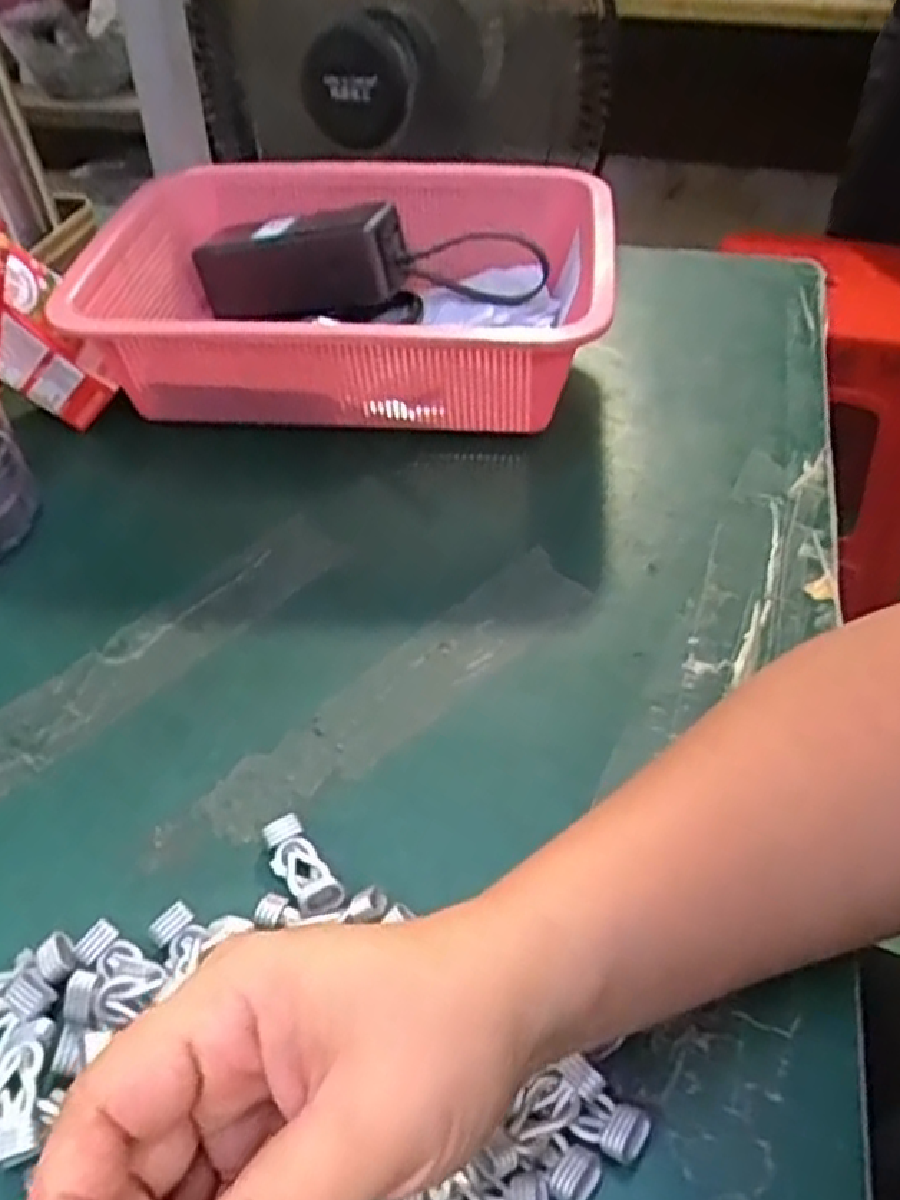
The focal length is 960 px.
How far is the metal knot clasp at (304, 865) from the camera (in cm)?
34.7
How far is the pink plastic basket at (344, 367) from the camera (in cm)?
58.7
